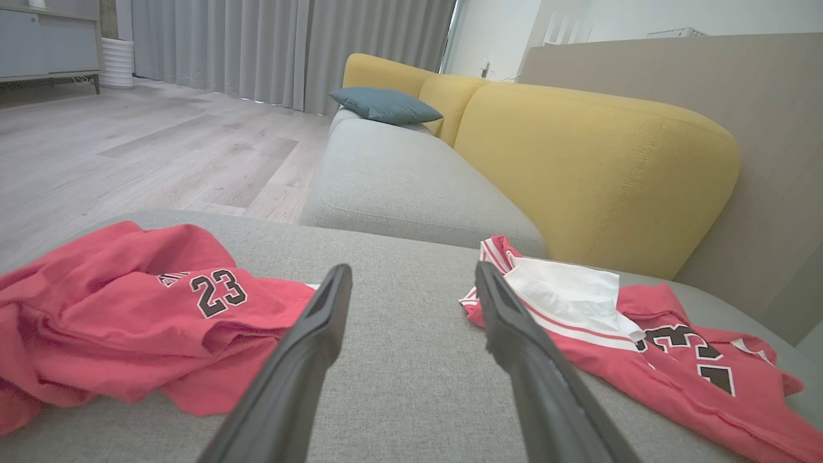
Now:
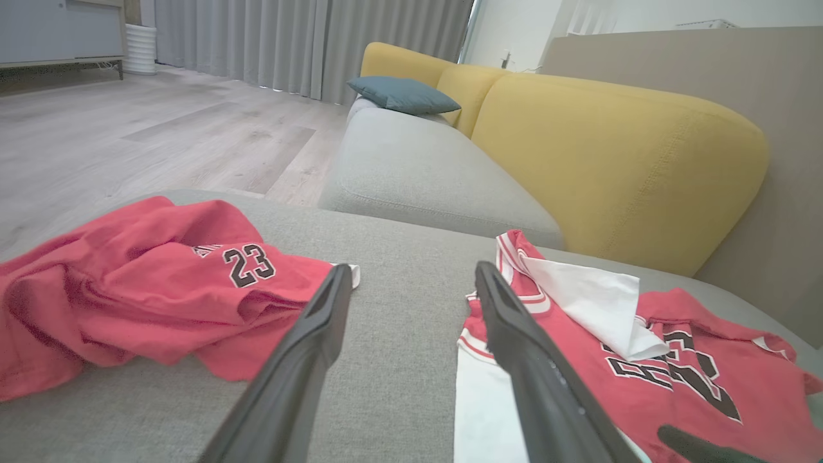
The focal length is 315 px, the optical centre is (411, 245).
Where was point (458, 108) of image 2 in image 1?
[440, 117]
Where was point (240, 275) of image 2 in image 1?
[209, 303]
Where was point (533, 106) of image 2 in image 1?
[512, 115]
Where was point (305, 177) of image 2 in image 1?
[288, 190]
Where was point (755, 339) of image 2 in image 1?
[733, 341]
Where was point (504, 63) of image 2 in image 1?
[484, 72]
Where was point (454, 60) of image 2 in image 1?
[435, 70]
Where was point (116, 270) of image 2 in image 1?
[75, 305]
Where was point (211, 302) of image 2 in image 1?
[175, 336]
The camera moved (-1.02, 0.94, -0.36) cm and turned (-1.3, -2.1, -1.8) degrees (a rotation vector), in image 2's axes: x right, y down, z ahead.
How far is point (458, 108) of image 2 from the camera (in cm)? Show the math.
Match in image 1: (440, 117)
Lens distortion: small
With the camera's turn undone = (440, 117) rotated by (1.3, 2.1, 1.8) degrees = (456, 109)
Shift in x = 456 - 458 = -2 px, too small to triangulate
Depth by eye ≈ 177.6 cm
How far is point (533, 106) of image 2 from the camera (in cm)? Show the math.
Match in image 1: (512, 115)
Lens distortion: small
With the camera's turn undone = (512, 115) rotated by (1.3, 2.1, 1.8) degrees = (530, 108)
Shift in x = 530 - 533 = -3 px, too small to triangulate
Depth by eye ≈ 107.5 cm
